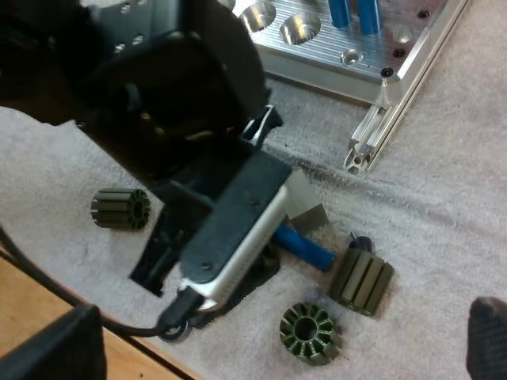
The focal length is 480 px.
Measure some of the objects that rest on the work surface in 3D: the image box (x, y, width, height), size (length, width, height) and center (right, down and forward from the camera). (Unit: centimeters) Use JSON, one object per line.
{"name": "green slotted motor stator", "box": [280, 303, 62, 63], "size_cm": [4.3, 3.7, 4.1], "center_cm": [4.6, 11.2, 36.6]}
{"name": "green slotted motor stator", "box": [328, 235, 66, 82], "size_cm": [5.9, 3.9, 3.5], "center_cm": [8.7, 6.8, 37.7]}

